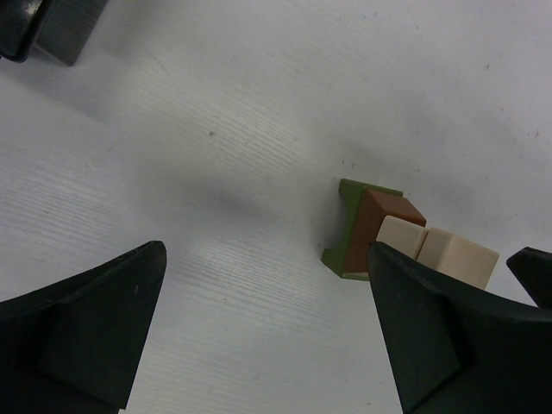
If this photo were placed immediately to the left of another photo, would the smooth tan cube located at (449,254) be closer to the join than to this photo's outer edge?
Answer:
Yes
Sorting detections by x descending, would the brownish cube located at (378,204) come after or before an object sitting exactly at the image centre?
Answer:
Before
